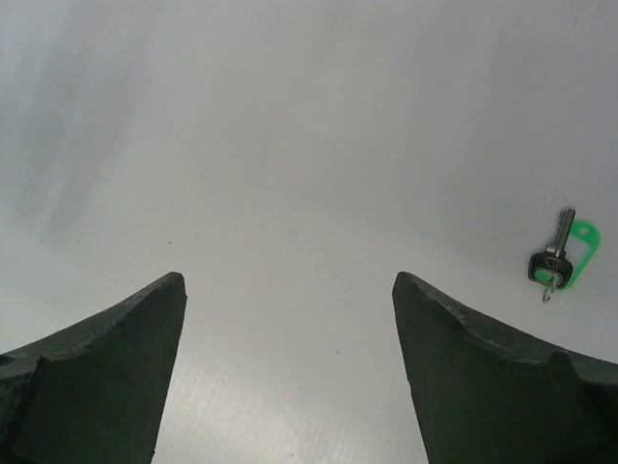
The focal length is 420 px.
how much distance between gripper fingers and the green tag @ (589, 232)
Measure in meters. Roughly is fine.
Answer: approximately 0.22 meters
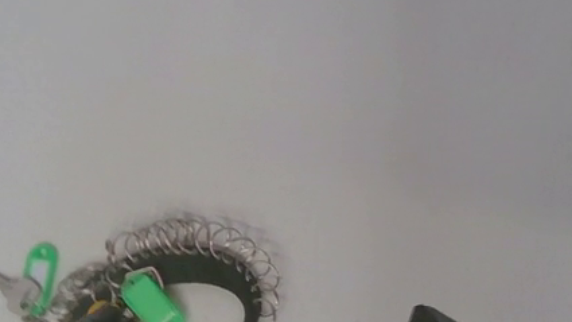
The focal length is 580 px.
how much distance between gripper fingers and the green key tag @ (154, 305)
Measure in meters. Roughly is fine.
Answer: approximately 0.24 meters
